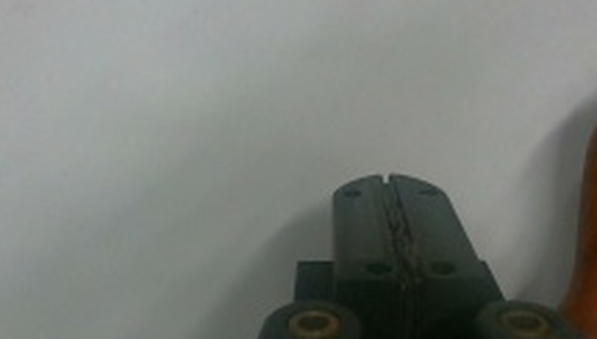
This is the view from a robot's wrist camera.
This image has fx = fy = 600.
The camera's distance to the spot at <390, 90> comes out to twelve centimetres.
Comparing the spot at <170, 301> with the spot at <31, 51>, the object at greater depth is the spot at <31, 51>.
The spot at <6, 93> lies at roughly fourteen centimetres from the camera.
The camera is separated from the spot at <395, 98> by twelve centimetres.
